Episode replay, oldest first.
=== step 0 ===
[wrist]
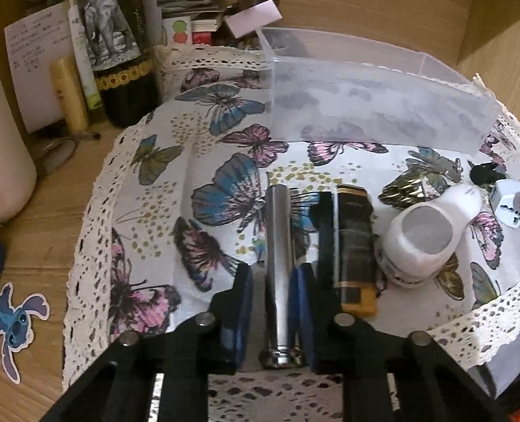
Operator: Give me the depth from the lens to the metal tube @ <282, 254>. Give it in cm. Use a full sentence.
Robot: The camera is separated from the metal tube @ <282, 254> by 12.5 cm.
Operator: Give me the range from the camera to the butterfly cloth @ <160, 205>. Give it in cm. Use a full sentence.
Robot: Looking through the camera, the butterfly cloth @ <160, 205> is about 14.8 cm away.
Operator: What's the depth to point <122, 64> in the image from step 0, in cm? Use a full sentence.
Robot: Looking through the camera, point <122, 64> in the image from step 0 is about 18.7 cm away.
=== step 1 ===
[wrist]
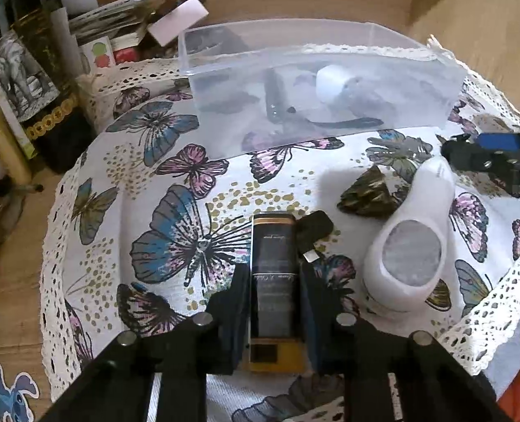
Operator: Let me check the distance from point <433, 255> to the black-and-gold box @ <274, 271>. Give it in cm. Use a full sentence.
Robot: As the crow flies, point <433, 255> to the black-and-gold box @ <274, 271> is 7.4 cm.
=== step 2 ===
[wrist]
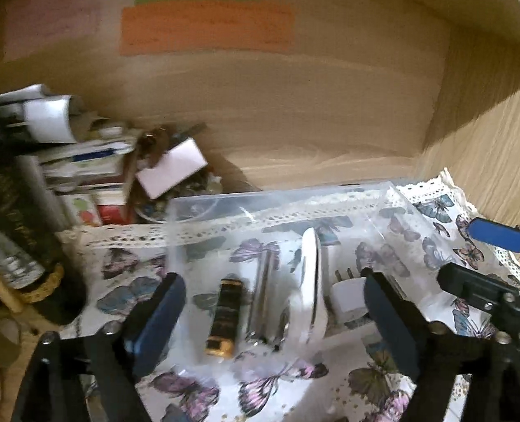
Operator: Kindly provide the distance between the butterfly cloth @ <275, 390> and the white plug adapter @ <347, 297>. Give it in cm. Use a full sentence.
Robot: The direct distance between the butterfly cloth @ <275, 390> and the white plug adapter @ <347, 297> works out to 10.0 cm.
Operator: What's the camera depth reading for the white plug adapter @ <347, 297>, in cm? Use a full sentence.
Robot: The camera sees the white plug adapter @ <347, 297> at a depth of 19.9 cm.
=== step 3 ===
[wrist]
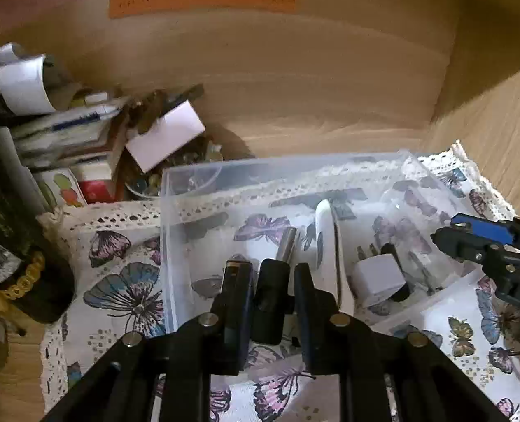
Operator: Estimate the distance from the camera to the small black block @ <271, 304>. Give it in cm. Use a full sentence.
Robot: Looking through the camera, the small black block @ <271, 304> is about 10.6 cm away.
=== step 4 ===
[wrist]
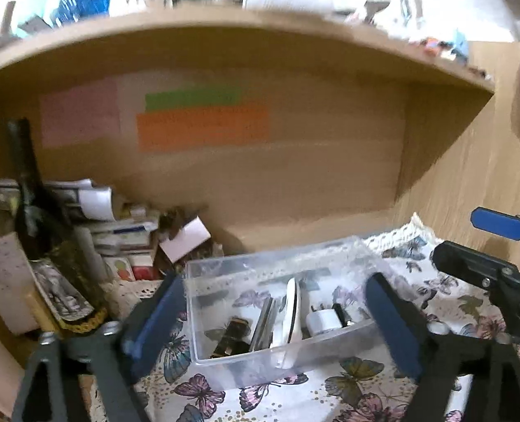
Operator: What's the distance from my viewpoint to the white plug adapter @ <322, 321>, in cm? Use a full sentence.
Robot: Seen from the camera, the white plug adapter @ <322, 321> lies at a depth of 26.9 cm.
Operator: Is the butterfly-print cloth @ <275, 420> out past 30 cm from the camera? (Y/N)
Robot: N
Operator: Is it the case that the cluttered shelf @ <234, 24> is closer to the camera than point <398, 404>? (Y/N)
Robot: Y
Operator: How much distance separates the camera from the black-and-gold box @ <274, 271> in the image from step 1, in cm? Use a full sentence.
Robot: Looking through the camera, the black-and-gold box @ <274, 271> in the image from step 1 is about 11.2 cm away.
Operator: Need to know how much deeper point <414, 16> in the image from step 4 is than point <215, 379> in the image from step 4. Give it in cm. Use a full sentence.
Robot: Compared with point <215, 379> in the image from step 4, point <414, 16> in the image from step 4 is farther from the lens by 9.5 cm.
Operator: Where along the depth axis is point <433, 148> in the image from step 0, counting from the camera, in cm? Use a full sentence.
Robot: Point <433, 148> in the image from step 0 is at a depth of 21.3 cm.
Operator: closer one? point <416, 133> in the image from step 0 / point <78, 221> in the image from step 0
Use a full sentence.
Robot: In the depth comparison of point <416, 133> in the image from step 0 and point <78, 221> in the image from step 0, the closer one is point <78, 221> in the image from step 0.
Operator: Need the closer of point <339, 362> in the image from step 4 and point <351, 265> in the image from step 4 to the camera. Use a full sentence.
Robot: Measured from the camera, the closer of point <339, 362> in the image from step 4 and point <351, 265> in the image from step 4 is point <339, 362> in the image from step 4.
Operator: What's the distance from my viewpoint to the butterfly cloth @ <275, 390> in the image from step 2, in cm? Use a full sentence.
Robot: Measured from the camera, the butterfly cloth @ <275, 390> in the image from step 2 is 16.5 cm away.
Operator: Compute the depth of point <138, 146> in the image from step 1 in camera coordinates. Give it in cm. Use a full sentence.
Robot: The depth of point <138, 146> in the image from step 1 is 19.5 cm.
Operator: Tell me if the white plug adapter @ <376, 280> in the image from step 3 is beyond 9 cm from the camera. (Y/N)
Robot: Y
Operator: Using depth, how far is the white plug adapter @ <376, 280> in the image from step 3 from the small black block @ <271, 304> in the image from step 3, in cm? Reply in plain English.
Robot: Straight-line distance, the white plug adapter @ <376, 280> in the image from step 3 to the small black block @ <271, 304> in the image from step 3: 10.4 cm.
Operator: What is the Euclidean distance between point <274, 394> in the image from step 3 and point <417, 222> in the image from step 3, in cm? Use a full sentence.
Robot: Point <274, 394> in the image from step 3 and point <417, 222> in the image from step 3 sit about 23.7 cm from each other.
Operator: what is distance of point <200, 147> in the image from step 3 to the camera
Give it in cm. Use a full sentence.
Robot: The camera is separated from point <200, 147> in the image from step 3 by 26.0 cm.
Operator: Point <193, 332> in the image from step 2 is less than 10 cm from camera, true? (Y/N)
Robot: N
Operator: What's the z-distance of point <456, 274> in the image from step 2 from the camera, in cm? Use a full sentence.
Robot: The camera's distance to point <456, 274> in the image from step 2 comes out to 10.9 cm.
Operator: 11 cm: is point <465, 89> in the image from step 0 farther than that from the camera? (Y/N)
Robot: Y
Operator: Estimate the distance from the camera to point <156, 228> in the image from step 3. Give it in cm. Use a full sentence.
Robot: Point <156, 228> in the image from step 3 appears at a camera distance of 21.8 cm.
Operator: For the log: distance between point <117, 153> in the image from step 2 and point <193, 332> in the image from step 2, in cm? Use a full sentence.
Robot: distance from point <117, 153> in the image from step 2 to point <193, 332> in the image from step 2 is roughly 16.9 cm
